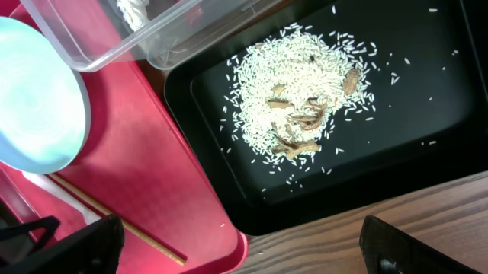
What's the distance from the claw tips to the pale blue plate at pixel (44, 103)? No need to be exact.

It measures 33 cm.

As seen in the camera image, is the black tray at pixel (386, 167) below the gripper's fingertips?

No.

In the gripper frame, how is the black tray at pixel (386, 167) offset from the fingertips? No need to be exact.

Move the gripper 14 cm right, 6 cm down and 14 cm forward.

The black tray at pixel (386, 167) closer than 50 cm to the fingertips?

yes

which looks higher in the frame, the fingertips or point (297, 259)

In the frame, the fingertips appear higher than point (297, 259).

